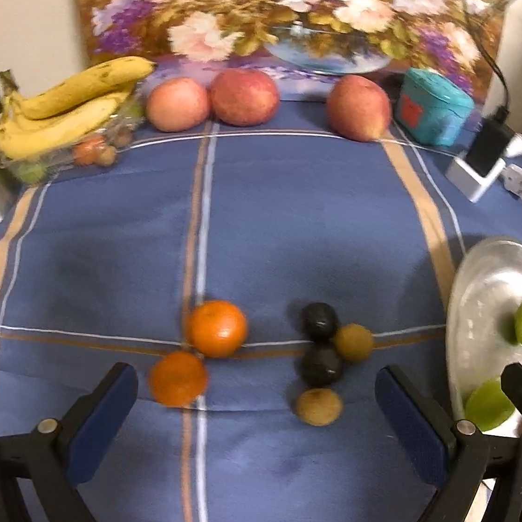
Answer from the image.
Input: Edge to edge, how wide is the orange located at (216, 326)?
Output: around 1.4 in
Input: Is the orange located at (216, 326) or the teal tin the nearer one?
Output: the orange
